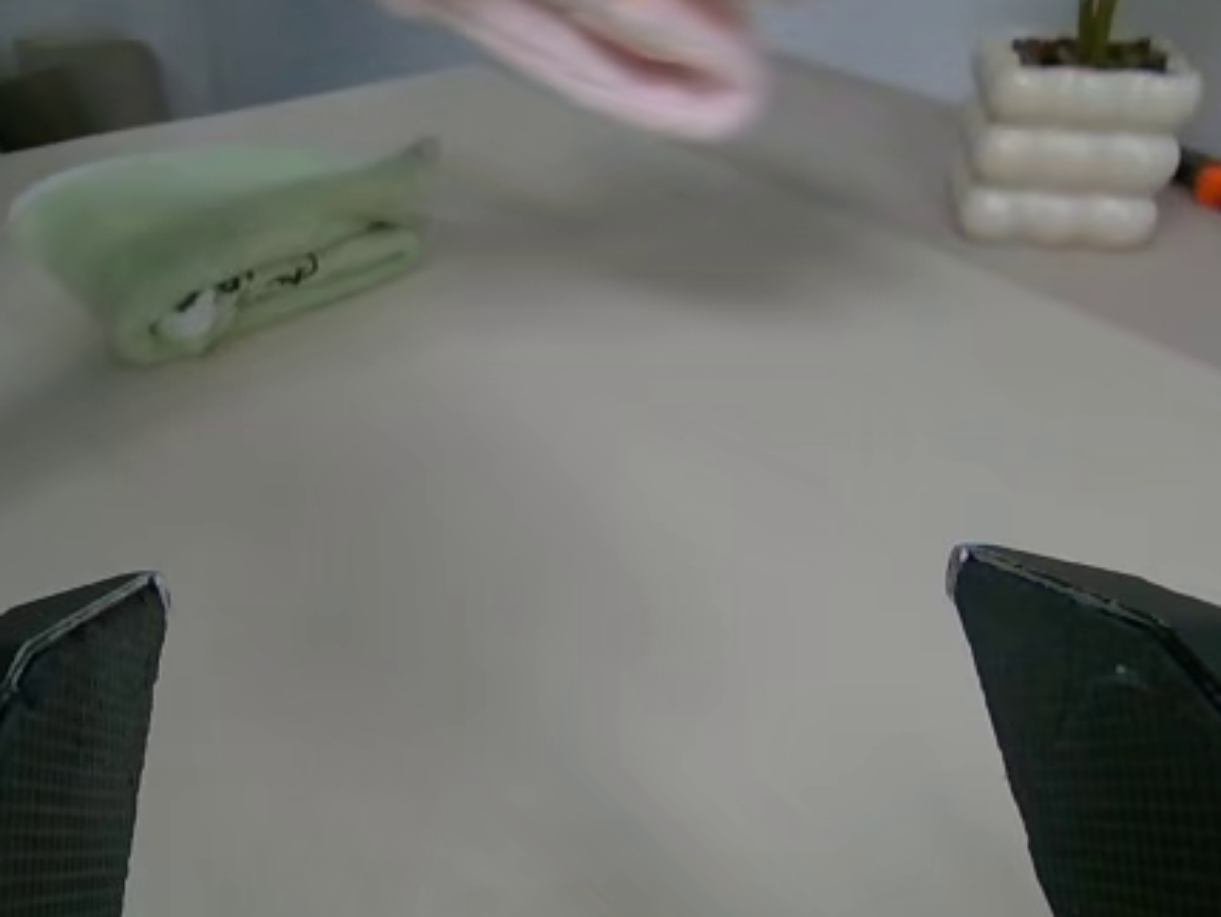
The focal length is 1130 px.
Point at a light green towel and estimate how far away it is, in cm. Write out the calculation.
Position in the image: (185, 248)
Opposite edges: (51, 270), (421, 227)
Apparent span = sqrt((421 - 51)^2 + (270 - 227)^2) = 372 px
Actual span: about 16.0 cm
Depth = focal length * actual span / apparent span = 1130 * 16.0 / 372 = 48.6 cm
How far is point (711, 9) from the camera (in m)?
0.30
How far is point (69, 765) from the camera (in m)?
0.08
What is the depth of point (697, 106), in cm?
31.1
